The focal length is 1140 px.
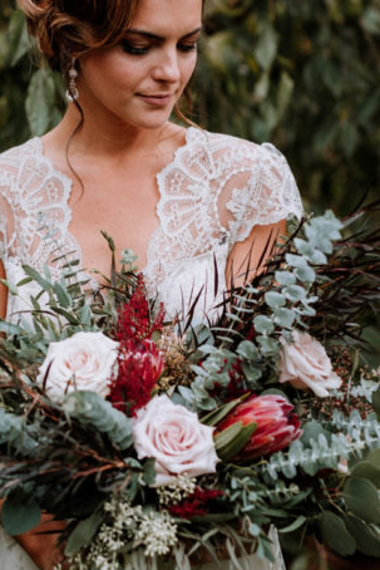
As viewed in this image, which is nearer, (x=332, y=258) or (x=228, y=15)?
(x=332, y=258)

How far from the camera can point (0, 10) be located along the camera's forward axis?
272 cm

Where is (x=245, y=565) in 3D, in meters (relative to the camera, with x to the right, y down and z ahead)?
(0.07, 0.37, 1.51)

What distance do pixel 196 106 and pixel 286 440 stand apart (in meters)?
1.35

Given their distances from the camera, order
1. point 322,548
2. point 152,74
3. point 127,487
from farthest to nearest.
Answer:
point 322,548 → point 152,74 → point 127,487

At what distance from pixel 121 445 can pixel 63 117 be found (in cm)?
93

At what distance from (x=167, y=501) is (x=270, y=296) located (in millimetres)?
260

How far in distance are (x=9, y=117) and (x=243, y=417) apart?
4.27ft

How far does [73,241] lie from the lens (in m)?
1.68

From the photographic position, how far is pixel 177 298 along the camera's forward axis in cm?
159

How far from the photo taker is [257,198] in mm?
1696

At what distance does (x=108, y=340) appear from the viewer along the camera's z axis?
1.28 m

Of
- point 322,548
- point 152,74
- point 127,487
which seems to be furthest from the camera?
point 322,548

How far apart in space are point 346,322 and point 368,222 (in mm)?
149

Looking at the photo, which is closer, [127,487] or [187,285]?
[127,487]

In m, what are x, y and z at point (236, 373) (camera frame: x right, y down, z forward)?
(0.06, 0.11, 1.40)

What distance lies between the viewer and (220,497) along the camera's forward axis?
4.30ft

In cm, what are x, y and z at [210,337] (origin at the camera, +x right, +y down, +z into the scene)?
(2, 6, 139)

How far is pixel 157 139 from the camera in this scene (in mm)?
1798

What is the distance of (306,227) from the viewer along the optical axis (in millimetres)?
1371

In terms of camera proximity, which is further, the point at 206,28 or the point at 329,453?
the point at 206,28

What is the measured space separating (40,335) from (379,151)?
158 centimetres

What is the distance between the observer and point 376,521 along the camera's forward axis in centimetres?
131
